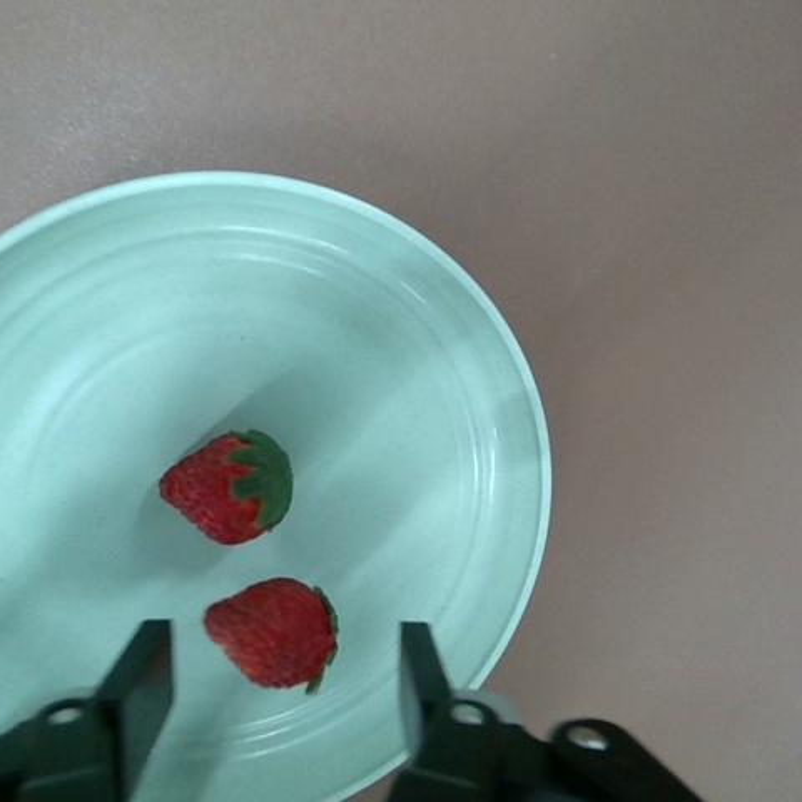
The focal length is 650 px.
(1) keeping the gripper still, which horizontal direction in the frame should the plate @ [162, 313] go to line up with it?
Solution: Right
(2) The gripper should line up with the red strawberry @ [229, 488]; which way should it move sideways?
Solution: Left
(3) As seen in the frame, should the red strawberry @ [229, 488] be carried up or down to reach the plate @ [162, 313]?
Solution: Up
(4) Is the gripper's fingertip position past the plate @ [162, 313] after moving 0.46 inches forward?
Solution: No
